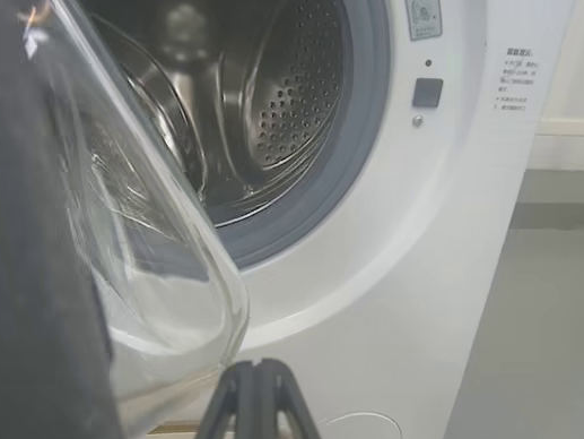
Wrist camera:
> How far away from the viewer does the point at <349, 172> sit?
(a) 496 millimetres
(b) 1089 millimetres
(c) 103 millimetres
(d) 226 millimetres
a
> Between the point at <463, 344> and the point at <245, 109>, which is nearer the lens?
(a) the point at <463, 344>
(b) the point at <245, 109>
a
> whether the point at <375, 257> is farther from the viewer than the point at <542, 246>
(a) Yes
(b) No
b
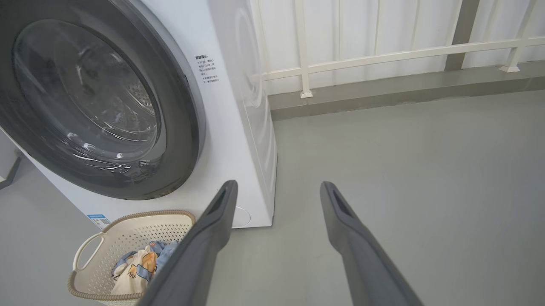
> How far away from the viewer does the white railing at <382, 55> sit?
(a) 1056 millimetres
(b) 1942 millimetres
a
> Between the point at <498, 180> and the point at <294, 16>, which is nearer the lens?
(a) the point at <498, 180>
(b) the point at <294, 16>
a
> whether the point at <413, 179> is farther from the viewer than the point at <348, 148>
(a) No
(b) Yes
a
